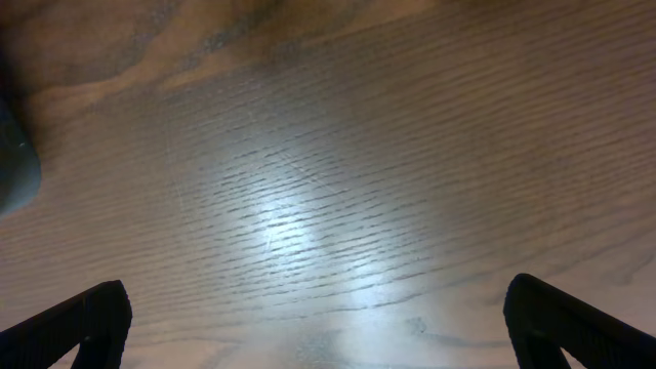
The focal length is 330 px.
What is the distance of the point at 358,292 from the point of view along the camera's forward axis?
21.7cm

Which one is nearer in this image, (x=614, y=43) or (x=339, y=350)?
(x=614, y=43)

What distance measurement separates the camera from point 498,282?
8.11 inches

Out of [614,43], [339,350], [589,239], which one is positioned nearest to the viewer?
[614,43]

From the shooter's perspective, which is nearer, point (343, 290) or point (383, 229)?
point (383, 229)

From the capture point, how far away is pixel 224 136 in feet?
0.59

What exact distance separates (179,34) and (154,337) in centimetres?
21.6

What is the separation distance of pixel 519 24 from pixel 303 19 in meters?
0.10

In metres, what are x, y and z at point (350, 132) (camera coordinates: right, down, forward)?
(0.013, -0.026, 0.173)

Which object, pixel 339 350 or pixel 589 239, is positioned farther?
pixel 339 350

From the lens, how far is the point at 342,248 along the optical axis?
20.3 cm

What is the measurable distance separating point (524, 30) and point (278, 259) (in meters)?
0.18

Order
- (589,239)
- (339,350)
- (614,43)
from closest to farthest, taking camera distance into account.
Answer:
(614,43) → (589,239) → (339,350)

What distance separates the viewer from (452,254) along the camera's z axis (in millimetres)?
200

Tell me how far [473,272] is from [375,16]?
0.16 m

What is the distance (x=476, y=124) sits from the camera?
16.7 centimetres

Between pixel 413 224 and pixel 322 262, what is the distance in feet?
0.20

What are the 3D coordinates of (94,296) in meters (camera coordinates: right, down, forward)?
(-0.055, 0.027, 0.079)

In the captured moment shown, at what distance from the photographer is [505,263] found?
0.655ft

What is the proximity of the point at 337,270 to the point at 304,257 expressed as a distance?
0.073 feet

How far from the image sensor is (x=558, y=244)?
19.2cm

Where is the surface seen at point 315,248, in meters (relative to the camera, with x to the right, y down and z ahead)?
(-0.006, 0.040, 0.205)

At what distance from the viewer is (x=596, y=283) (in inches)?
7.92
